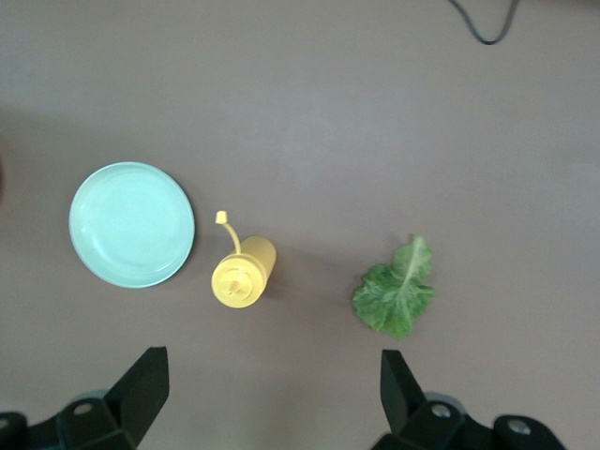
Prompt: Suppose a straight sweep across the picture passes the leaf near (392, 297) and then the yellow squeeze bottle near (240, 277). Does it end on the left or right side?
Response: left

Prompt: Cropping steadily from the left border, which object starts losing pixels first: the yellow squeeze bottle near (240, 277) or the leaf?
Response: the yellow squeeze bottle

